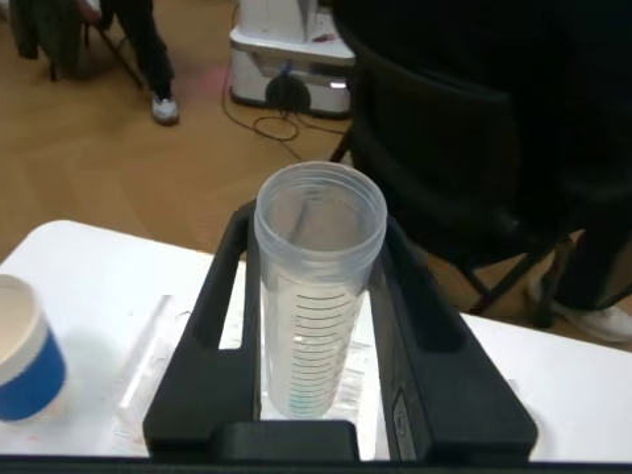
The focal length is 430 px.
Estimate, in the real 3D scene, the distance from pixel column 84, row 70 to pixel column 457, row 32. 206cm.
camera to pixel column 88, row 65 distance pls 204cm.
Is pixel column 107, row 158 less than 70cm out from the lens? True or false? False.
